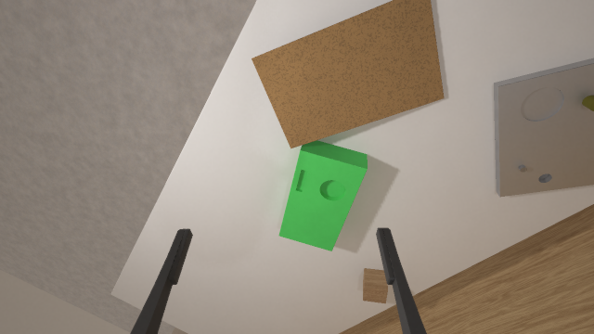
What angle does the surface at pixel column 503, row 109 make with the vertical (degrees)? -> 88
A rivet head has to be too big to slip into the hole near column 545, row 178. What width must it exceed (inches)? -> 0.6
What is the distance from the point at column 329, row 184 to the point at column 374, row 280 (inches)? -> 9.7
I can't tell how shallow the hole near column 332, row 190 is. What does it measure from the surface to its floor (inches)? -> 0.4
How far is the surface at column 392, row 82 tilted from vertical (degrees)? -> 81
